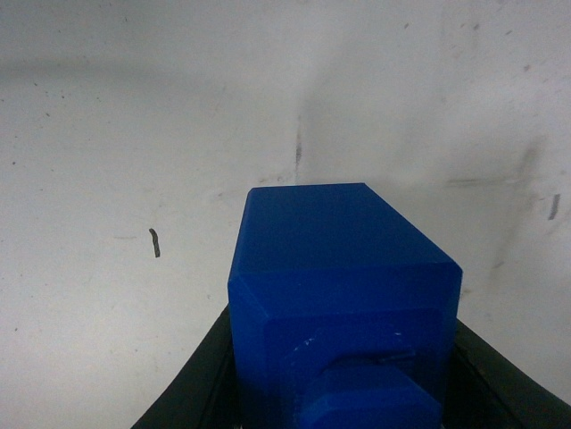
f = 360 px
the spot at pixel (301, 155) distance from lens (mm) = 176
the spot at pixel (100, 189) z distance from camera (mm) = 168
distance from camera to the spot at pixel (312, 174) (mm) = 180
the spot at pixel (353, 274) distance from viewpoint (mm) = 67
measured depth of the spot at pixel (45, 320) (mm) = 184
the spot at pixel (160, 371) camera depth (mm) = 205
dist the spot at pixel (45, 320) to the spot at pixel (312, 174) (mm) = 159
